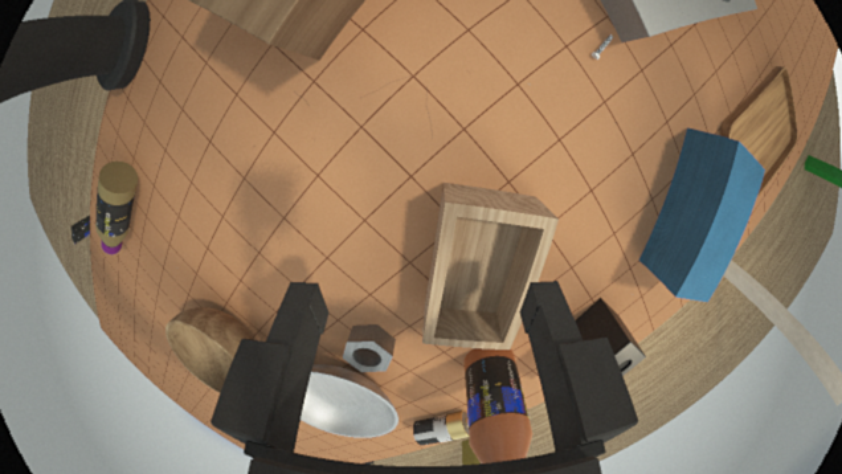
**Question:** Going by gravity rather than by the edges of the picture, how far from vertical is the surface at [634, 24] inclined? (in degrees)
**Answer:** About 1°

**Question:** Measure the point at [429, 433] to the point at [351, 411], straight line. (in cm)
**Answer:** About 9.3 cm

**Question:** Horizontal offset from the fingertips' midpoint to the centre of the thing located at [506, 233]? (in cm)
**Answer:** About 3.5 cm

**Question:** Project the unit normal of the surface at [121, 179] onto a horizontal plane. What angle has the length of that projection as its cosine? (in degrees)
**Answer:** About 0°

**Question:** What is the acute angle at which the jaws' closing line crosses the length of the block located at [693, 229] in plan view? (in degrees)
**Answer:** About 79°

